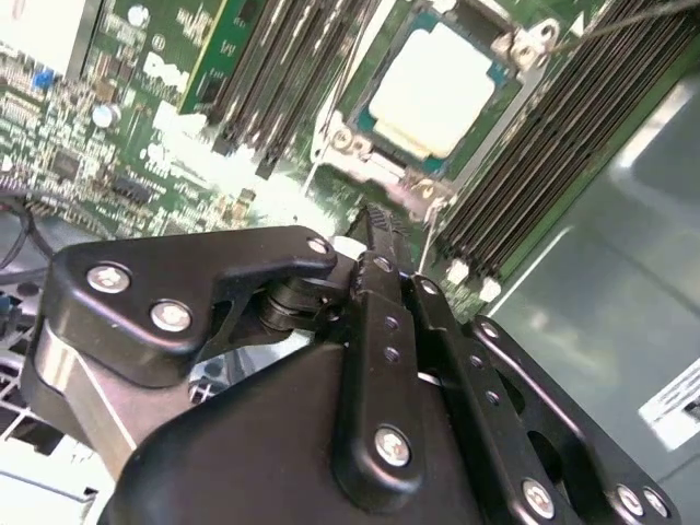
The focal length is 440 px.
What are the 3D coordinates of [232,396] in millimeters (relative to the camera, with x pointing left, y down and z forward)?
(18, 21, 66)

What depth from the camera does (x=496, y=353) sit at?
0.363ft

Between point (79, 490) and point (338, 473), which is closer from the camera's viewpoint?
point (338, 473)

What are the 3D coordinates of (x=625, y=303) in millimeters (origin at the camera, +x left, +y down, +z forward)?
(-105, 16, 162)

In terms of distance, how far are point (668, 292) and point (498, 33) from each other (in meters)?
0.120

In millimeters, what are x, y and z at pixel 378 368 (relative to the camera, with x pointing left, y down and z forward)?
(-5, 19, 77)

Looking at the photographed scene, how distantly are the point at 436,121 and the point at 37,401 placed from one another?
170mm

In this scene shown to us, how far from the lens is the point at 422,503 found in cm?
6.3

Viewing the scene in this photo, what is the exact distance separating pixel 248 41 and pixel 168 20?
1.38 inches

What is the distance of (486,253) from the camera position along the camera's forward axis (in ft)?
0.729

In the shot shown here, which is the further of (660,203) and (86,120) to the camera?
(86,120)

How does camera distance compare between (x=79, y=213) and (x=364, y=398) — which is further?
(x=79, y=213)

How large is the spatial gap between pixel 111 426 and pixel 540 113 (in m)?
0.201

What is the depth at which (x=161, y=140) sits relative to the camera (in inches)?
7.89

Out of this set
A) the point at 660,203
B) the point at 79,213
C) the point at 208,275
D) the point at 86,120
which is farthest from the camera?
the point at 79,213

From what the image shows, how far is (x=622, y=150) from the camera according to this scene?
7.94 inches

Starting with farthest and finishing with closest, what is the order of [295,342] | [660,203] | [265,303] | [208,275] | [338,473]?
[295,342] → [660,203] → [265,303] → [208,275] → [338,473]

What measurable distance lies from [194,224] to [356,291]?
5.48 inches

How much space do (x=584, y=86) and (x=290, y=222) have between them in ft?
0.485

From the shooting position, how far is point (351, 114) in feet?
0.630

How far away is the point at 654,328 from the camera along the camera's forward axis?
0.483ft

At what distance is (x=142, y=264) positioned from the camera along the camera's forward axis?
0.075 m

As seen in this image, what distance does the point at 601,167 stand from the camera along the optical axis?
0.206 metres
